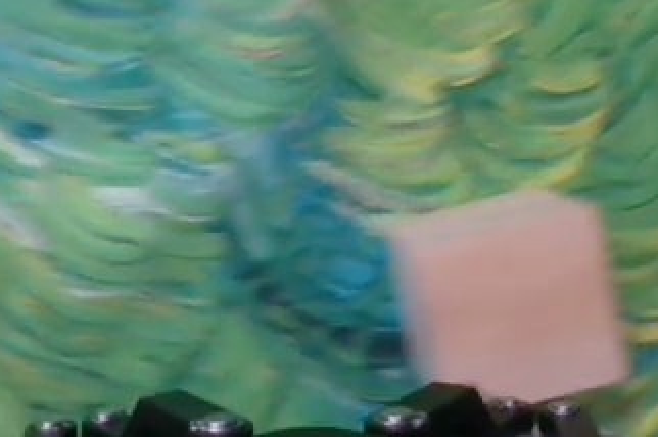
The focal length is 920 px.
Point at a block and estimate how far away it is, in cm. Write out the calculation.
Location: (497, 260)
Edges: (407, 321), (609, 279)
Span in pixels = √((609 - 407)² + (321 - 279)²) = 206 px
Actual span ≈ 6.7 cm
Distance from the camera = focal length · actual span / span in pixels = 920 · 6.7 / 206 = 29.9 cm
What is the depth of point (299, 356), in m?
0.348
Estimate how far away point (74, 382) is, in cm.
34.0
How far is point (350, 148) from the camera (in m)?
0.345
